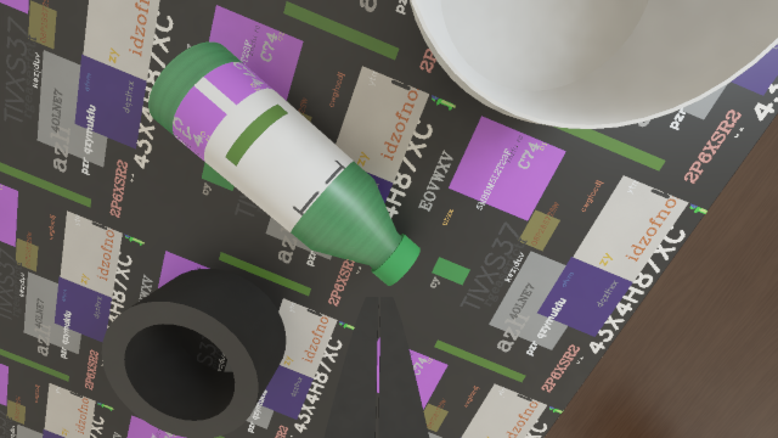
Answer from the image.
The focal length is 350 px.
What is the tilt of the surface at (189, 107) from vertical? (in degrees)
90°
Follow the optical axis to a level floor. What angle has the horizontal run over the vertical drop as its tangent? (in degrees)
18°
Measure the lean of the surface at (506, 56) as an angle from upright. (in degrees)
90°
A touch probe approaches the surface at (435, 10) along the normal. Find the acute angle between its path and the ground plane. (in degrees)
27°
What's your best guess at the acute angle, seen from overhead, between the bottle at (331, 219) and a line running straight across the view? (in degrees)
41°
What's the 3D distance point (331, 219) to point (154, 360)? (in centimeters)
19.2 centimeters
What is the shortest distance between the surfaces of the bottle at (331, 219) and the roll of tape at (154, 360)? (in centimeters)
7.0 centimeters
